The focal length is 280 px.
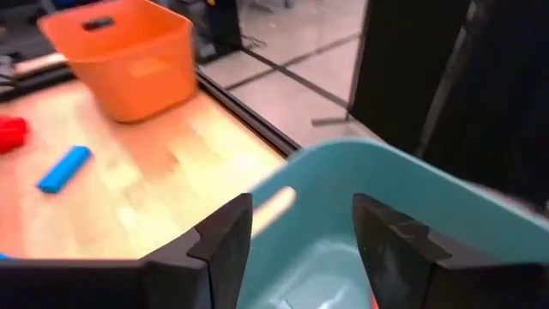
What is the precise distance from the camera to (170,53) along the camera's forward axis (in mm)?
414

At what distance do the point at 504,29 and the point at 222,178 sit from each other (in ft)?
3.417

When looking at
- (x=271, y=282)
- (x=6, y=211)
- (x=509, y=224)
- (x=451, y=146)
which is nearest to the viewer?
(x=509, y=224)

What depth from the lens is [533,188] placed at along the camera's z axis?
110.7 cm

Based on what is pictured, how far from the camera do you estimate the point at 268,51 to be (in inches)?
97.57

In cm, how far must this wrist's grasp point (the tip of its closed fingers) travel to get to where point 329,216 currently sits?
15.9

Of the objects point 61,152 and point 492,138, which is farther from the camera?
point 492,138

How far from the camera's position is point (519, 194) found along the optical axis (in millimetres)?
1151

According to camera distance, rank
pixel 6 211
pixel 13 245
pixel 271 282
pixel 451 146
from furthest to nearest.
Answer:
pixel 451 146 → pixel 6 211 → pixel 13 245 → pixel 271 282

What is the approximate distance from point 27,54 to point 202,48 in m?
1.175

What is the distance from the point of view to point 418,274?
64mm

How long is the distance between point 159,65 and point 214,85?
0.098 metres

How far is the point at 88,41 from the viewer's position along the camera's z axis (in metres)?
0.547

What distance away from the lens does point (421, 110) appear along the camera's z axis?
1245 mm

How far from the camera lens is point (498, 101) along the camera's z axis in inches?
39.67

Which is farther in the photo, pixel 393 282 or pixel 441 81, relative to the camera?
pixel 441 81

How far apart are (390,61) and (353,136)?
457 mm

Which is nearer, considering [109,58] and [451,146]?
[109,58]

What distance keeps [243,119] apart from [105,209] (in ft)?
0.721

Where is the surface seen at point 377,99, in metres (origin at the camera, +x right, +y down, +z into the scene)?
(0.531, -0.295, 1.467)

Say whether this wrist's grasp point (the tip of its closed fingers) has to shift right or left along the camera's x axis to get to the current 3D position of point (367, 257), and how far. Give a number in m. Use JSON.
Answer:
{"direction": "right", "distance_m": 0.019}

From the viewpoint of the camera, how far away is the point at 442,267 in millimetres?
56

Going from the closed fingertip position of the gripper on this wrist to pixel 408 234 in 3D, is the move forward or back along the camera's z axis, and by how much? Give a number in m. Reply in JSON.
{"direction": "back", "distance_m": 0.038}

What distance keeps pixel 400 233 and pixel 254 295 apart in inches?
7.76

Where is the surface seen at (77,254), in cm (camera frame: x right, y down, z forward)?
(-21.1, 10.5, 29.3)

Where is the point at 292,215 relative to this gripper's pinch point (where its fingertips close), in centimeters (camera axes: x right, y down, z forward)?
(0.3, 3.0, 11.8)

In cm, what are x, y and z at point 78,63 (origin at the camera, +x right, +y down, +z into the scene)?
(-25.7, -12.0, 35.8)
